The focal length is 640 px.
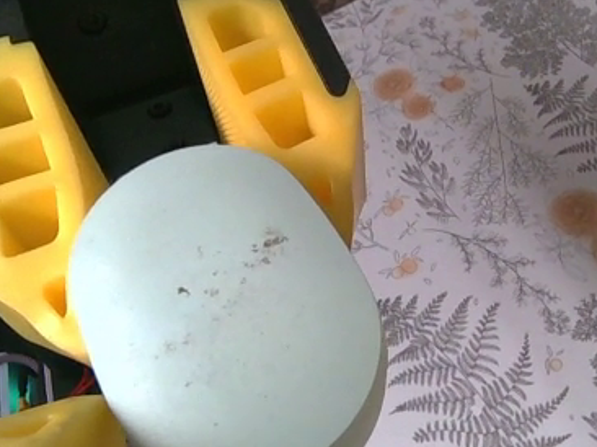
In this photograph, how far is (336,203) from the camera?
0.125 metres

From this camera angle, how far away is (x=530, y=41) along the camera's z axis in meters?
0.553

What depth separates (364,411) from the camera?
0.290 feet

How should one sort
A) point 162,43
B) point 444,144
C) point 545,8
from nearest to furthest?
point 162,43
point 444,144
point 545,8

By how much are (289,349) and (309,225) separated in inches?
0.77

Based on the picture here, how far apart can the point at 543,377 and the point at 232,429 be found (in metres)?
0.351

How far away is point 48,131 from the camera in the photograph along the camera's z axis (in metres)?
0.122

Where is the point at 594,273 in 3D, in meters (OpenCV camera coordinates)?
(0.201, 0.035, 0.414)

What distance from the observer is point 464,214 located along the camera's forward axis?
0.477 m

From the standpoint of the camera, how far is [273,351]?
91mm

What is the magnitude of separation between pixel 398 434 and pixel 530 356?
0.098 meters

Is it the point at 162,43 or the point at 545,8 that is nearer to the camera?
the point at 162,43

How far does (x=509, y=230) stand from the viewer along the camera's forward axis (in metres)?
0.455

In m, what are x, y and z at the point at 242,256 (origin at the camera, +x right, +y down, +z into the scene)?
(-0.008, 0.005, 0.098)

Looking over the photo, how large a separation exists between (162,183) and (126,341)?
27mm

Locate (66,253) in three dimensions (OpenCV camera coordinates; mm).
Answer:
(-39, 5, 115)

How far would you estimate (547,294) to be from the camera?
16.47 inches

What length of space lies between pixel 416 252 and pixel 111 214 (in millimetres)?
386

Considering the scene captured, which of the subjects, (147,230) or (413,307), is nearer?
(147,230)

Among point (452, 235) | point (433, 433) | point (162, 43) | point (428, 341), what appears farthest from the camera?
point (452, 235)

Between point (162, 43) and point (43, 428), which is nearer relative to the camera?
point (43, 428)

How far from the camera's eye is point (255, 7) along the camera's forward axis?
0.131 m

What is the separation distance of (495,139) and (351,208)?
412 millimetres
